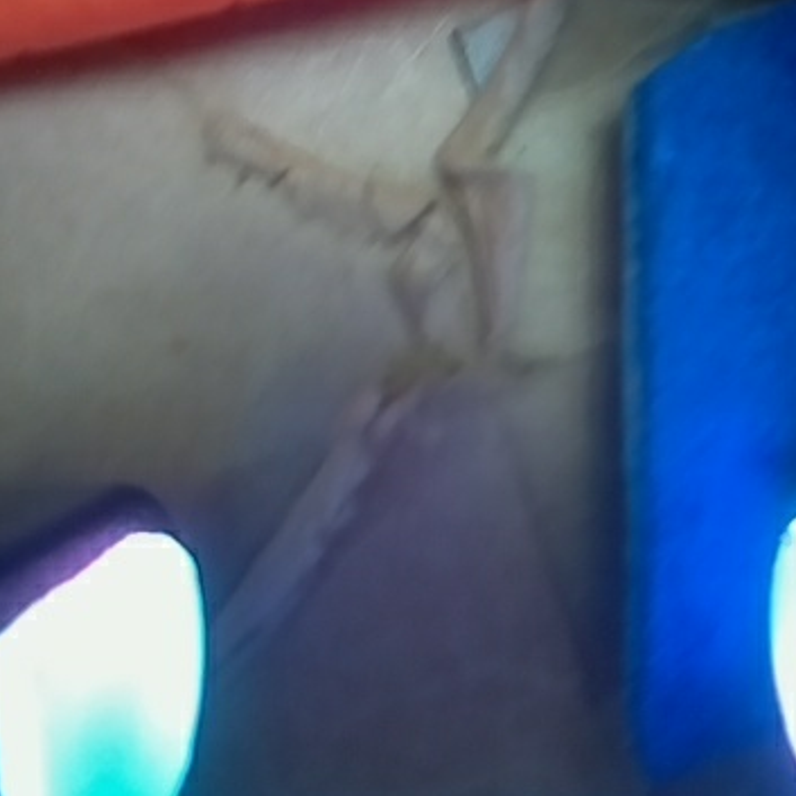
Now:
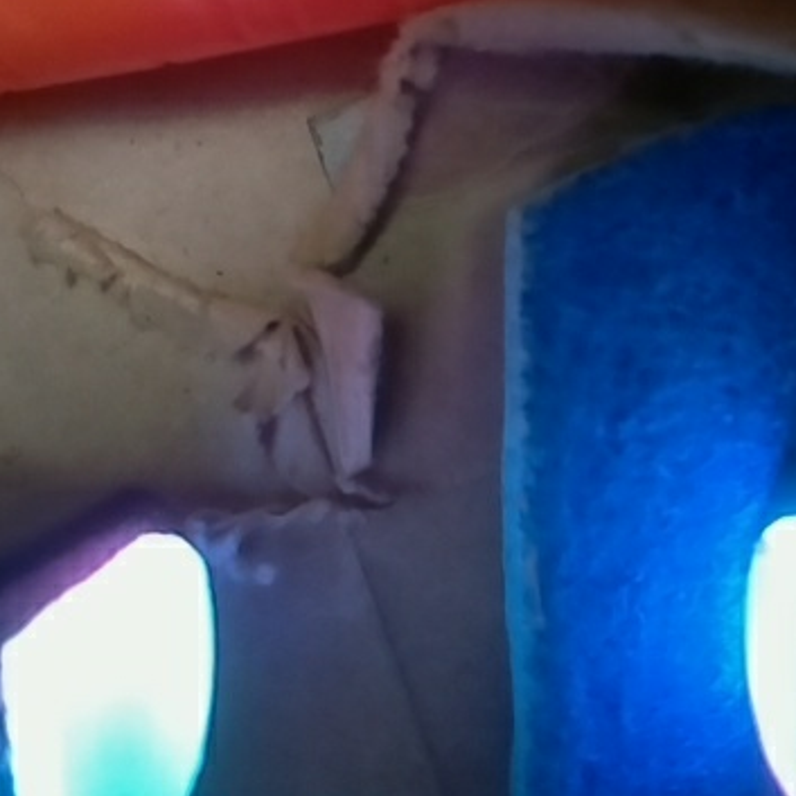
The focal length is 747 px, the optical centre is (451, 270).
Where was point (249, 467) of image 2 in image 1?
[403, 341]
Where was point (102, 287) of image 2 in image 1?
[272, 182]
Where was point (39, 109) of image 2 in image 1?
[213, 24]
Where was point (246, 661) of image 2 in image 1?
[401, 522]
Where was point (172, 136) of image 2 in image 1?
[333, 47]
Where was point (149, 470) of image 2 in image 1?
[312, 347]
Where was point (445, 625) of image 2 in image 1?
[578, 481]
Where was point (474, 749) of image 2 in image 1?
[606, 599]
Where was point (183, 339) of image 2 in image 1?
[345, 226]
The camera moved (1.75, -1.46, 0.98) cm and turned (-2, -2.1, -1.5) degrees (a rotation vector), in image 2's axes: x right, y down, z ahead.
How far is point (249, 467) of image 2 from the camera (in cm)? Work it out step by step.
Match in image 1: (403, 341)
Lens distortion: small
Corrected for the turn = (403, 341) rotated by (2, 2.1, 1.5) degrees = (429, 314)
Parallax in x = 429 − 249 = 180 px
Pixels from centre = 429 − 451 = -22 px
Depth = (focal length × move right − pixels from centre × move ahead) / parallax = (747 × 1.75 − (-22) × 0.98) / 180 = (1307.25 − (-21.56)) / 180 = 1328.81 / 180 = 7.4 cm
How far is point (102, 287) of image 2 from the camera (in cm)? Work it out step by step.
Match in image 1: (272, 182)
Lens distortion: small
Corrected for the turn = (272, 182) rotated by (2, 2.1, 1.5) degrees = (303, 152)
Parallax in x = 303 − 102 = 201 px
Pixels from centre = 303 − 451 = -148 px
Depth = (focal length × move right − pixels from centre × move ahead) / parallax = (747 × 1.75 − (-148) × 0.98) / 201 = (1307.25 − (-145.04)) / 201 = 1452.29 / 201 = 7.2 cm
